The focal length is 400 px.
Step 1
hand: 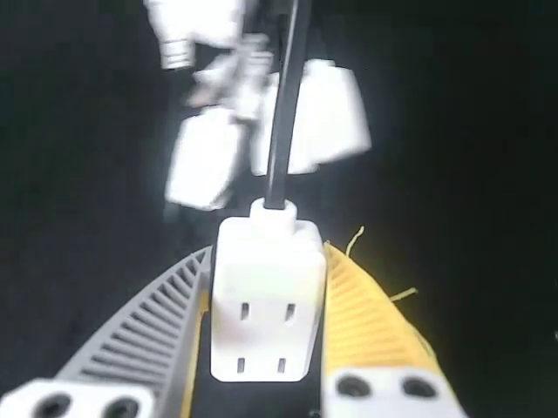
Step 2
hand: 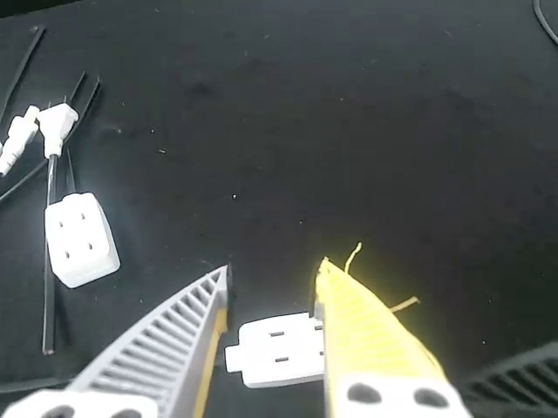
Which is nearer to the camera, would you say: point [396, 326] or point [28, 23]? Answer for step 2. point [396, 326]
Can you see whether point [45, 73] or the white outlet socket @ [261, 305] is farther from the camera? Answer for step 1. That's point [45, 73].
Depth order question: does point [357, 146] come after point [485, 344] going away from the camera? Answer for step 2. yes
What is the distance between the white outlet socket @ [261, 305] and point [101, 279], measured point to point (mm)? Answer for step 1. It's about 178 mm.
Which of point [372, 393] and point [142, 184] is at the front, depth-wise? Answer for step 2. Point [372, 393], by the look of it.
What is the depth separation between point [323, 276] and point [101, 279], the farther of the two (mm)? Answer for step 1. by 144 mm
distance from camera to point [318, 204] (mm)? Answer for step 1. About 254 mm from the camera.
